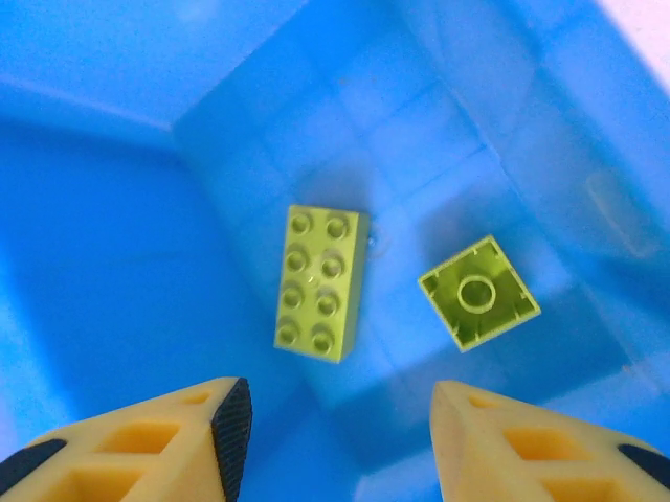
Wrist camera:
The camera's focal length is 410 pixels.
How far do I need to slide sideways to line up with the square green brick near (478, 292)? 5.2 centimeters right
In which direction and by how much should the end effector translate sideways to align with the long green brick near (319, 283)? 0.8 centimeters left
Range to the square green brick near (478, 292)? 15.3 centimeters
How far from the camera would you say the long green brick near (319, 283) is? 18.2 centimeters
